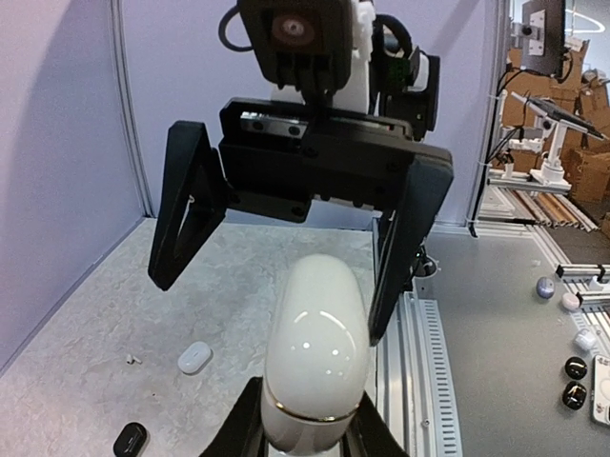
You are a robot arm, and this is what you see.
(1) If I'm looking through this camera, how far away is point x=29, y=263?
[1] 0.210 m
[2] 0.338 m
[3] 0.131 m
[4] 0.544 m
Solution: [4] 0.544 m
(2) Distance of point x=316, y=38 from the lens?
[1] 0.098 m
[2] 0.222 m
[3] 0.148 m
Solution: [1] 0.098 m
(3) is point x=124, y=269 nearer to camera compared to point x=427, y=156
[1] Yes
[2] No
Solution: [2] No
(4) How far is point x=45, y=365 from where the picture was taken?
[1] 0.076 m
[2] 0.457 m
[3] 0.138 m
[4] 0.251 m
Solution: [2] 0.457 m
